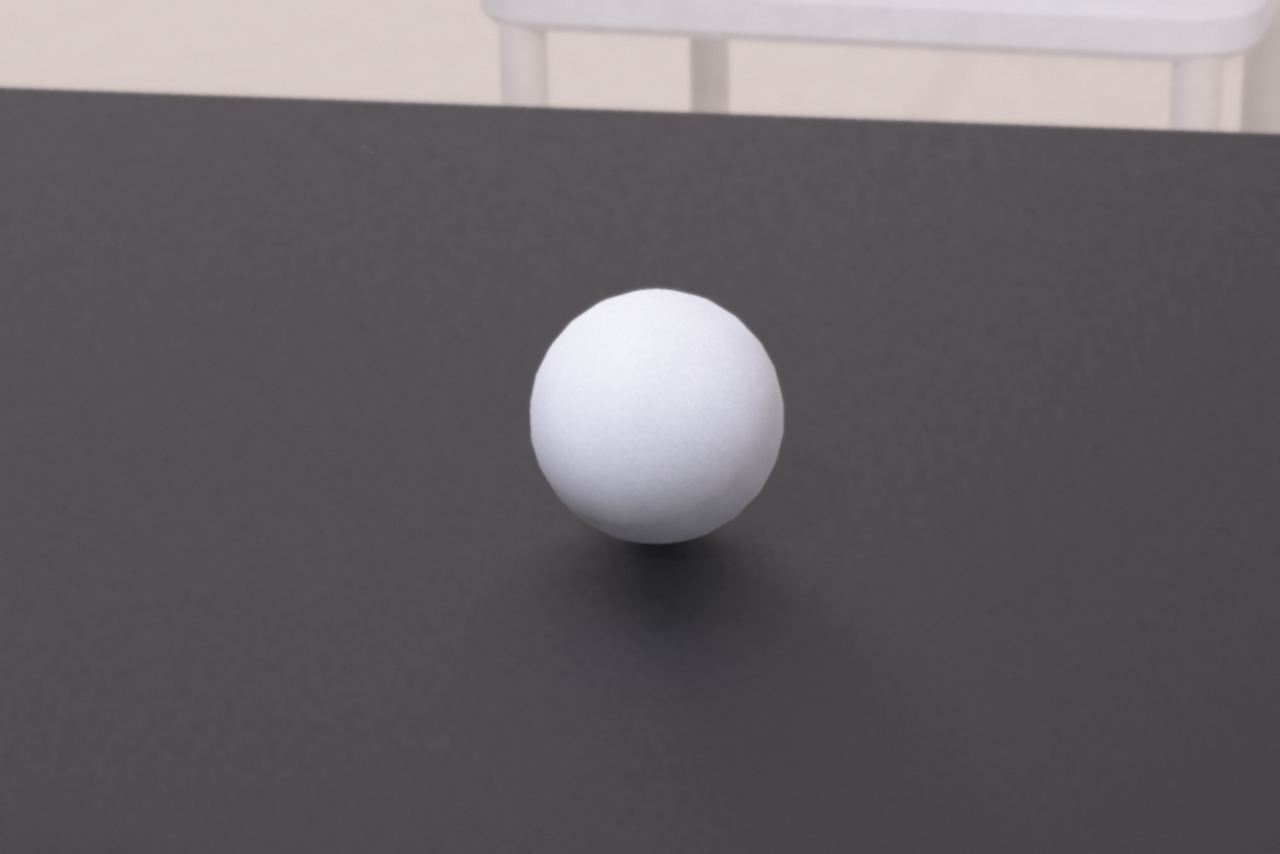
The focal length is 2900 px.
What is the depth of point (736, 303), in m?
0.611
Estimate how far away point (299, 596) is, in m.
0.475
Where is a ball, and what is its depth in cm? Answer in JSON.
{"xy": [656, 416], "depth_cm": 46.7}
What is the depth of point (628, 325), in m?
0.474
